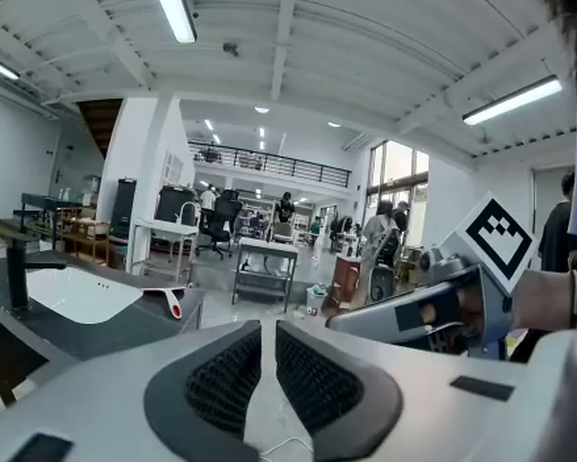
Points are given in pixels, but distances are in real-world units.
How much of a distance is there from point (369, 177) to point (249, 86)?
4558 millimetres

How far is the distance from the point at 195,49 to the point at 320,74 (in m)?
1.545

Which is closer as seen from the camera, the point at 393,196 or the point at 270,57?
the point at 270,57

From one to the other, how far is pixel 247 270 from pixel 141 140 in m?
2.987

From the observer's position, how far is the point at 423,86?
1.791 metres

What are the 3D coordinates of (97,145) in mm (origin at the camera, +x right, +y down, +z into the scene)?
(-4315, -1945, 3138)

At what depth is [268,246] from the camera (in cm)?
232.5

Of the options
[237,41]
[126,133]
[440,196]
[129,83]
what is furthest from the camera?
[440,196]

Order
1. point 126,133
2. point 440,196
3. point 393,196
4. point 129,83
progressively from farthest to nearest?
point 393,196 → point 440,196 → point 126,133 → point 129,83

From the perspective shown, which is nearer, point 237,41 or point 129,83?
point 237,41

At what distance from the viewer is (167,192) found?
8.719 ft

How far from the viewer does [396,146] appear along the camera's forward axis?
5802mm

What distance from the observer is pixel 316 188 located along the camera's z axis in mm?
5482

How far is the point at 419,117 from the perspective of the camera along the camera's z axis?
2.217 metres

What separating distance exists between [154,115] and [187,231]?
69.16 inches

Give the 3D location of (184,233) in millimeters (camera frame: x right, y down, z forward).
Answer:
(-1229, 39, 2173)

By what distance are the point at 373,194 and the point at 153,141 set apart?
5.663 metres

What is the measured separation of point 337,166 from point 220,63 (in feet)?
13.985

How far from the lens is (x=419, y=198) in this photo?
4855mm

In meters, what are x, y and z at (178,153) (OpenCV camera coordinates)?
(-2.657, -1.889, 4.184)

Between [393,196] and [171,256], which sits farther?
[393,196]

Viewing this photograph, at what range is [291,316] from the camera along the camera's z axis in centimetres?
234.2

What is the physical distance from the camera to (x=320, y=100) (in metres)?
2.499
